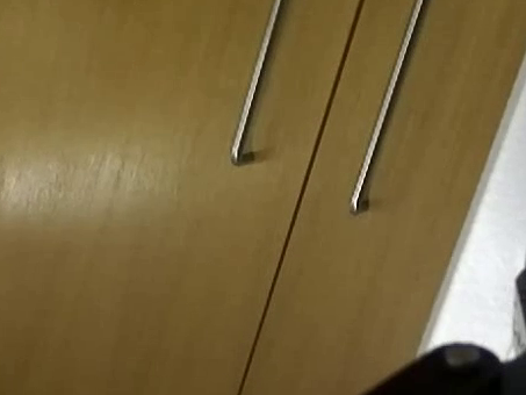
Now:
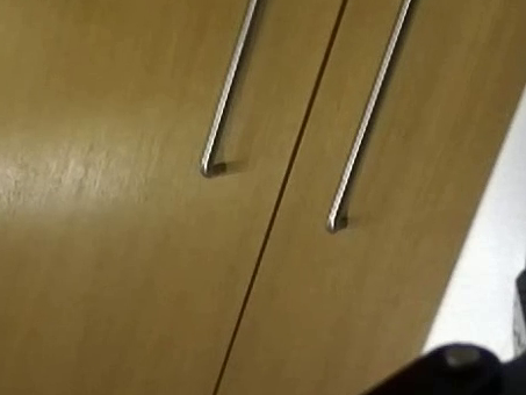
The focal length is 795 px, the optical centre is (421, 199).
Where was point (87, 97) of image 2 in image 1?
[123, 93]
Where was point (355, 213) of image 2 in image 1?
[376, 196]
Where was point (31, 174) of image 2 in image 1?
[72, 168]
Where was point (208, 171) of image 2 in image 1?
[238, 160]
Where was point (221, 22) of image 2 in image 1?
[247, 20]
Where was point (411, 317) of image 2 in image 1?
[430, 293]
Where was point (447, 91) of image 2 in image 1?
[460, 79]
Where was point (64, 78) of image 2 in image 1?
[101, 76]
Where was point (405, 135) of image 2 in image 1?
[422, 122]
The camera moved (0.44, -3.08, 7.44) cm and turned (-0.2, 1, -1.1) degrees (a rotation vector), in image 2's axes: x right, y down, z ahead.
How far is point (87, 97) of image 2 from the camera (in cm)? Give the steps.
In image 1: (123, 93)
Lens distortion: small
Corrected for the turn = (123, 93) rotated by (0.2, -1, 1.1) degrees = (109, 84)
Parallax in x = 109 − 87 = 22 px
Pixels from centre = 109 − 421 = -312 px
Depth = (focal length × move right − pixels from centre × move ahead) ÷ parallax = (795 × 0.44 − (-312) × 7.44) ÷ 22 = (349.8 − (-2321.28)) ÷ 22 = 2671.08 ÷ 22 = 121.4 cm
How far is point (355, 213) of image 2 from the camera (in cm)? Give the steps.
In image 1: (376, 196)
Lens distortion: small
Corrected for the turn = (376, 196) rotated by (0.2, -1, 1.1) degrees = (362, 192)
Parallax in y = 192 − 213 = -21 px
Pixels from centre = 192 − 199 = -7 px
Depth = (focal length × move down − pixels from centre × move ahead) ÷ parallax = (795 × (-3.08) − (-7) × 7.44) ÷ (-21) = (-2448.6 − (-52.08)) ÷ (-21) = -2396.52 ÷ (-21) = 114.1 cm
